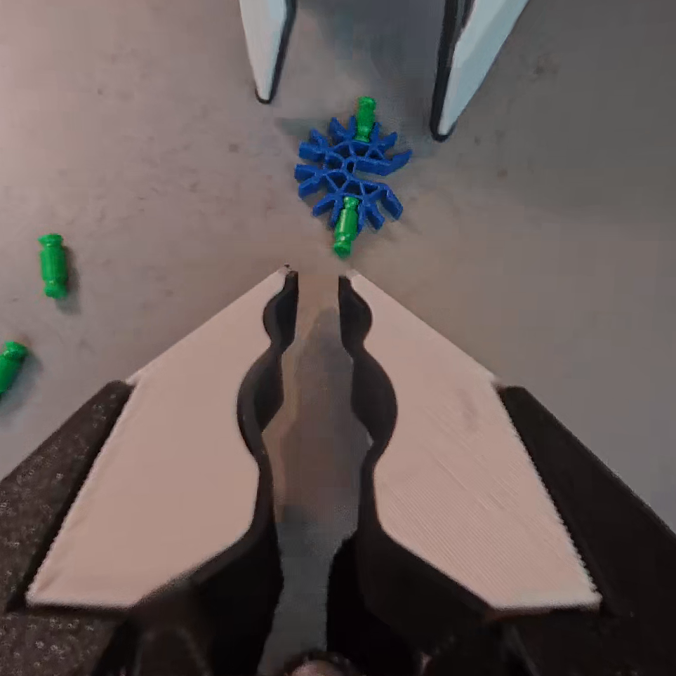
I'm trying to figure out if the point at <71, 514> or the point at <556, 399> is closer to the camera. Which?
the point at <71, 514>
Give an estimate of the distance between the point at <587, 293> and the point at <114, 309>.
0.145 m
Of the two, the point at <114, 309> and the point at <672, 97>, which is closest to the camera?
the point at <114, 309>
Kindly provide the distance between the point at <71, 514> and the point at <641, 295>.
0.176 m
